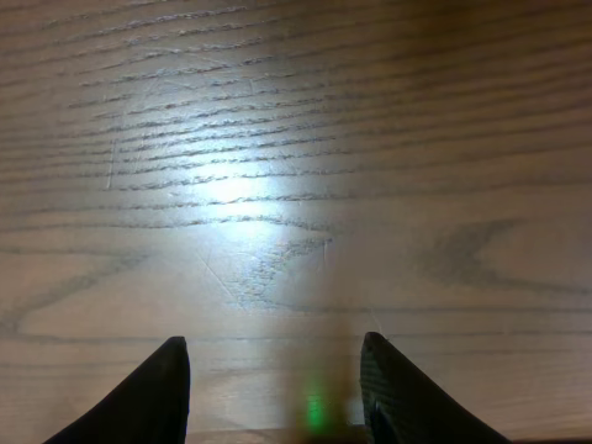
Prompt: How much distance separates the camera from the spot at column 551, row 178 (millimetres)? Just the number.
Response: 161

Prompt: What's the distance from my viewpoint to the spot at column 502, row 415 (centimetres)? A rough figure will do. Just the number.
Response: 26

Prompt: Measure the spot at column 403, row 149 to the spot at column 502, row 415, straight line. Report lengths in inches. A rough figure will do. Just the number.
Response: 8

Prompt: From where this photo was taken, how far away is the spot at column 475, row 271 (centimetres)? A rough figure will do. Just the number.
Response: 19

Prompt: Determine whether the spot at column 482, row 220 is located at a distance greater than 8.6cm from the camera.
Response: Yep.

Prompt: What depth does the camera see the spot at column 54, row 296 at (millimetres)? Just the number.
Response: 194

